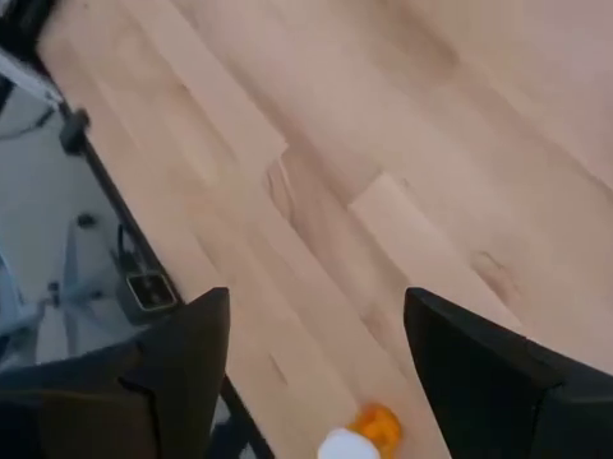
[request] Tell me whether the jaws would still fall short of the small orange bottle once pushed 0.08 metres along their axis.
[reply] Yes.
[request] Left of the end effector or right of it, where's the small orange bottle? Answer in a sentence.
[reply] The answer is right.
